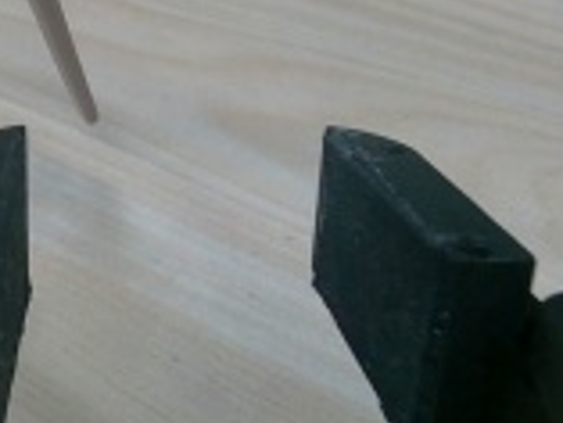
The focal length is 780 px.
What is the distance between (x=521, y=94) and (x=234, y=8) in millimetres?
78

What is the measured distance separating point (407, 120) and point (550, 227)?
4.1cm

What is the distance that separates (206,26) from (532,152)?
8.9 cm

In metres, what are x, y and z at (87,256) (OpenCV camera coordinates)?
(-0.045, 0.011, 0.180)

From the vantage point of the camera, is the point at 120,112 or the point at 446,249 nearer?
the point at 446,249

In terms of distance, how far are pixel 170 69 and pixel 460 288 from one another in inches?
5.84

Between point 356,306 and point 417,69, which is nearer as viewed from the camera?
point 356,306

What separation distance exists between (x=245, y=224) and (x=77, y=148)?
4.8 cm

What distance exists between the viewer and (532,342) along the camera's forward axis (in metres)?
0.078

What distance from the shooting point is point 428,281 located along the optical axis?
0.080 metres

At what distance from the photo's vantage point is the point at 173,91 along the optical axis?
20.7 cm

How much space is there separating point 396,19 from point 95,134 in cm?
8.9

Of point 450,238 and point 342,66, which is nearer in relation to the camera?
point 450,238

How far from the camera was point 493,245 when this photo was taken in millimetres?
80

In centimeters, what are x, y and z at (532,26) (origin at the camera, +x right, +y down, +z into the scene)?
(6.5, -5.0, 22.4)

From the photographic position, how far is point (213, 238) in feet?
0.606

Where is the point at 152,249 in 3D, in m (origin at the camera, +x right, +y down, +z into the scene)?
(-0.030, 0.009, 0.182)

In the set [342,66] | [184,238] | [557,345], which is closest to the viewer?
[557,345]

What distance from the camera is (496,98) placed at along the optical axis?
21.0 cm

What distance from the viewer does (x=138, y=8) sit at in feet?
0.731

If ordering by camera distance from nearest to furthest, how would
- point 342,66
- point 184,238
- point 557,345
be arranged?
point 557,345, point 184,238, point 342,66

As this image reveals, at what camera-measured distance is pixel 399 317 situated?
8.7cm

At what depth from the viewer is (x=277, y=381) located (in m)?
0.168
